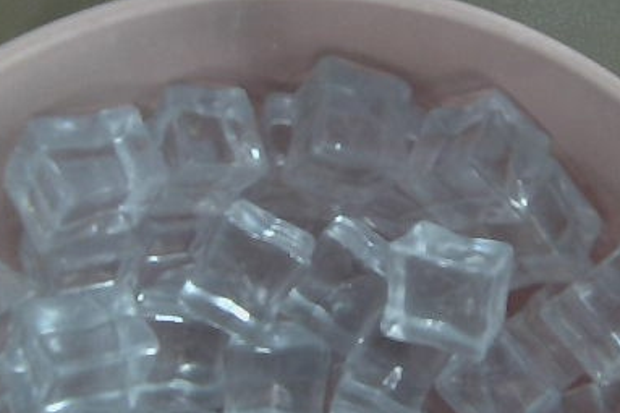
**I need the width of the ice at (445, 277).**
2.6 cm

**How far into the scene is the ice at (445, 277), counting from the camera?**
16.1 cm

